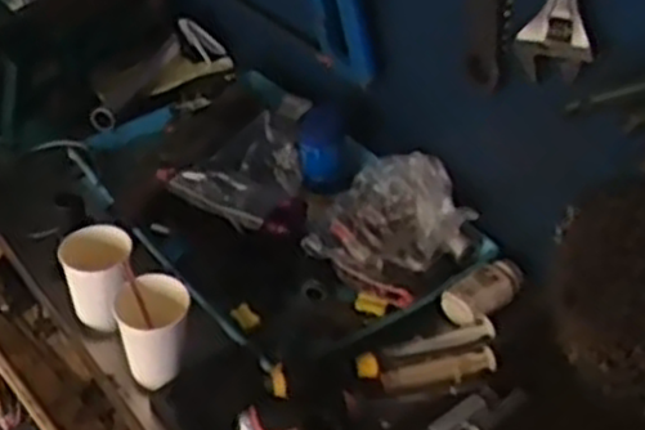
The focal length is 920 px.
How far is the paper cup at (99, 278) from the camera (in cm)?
91.4
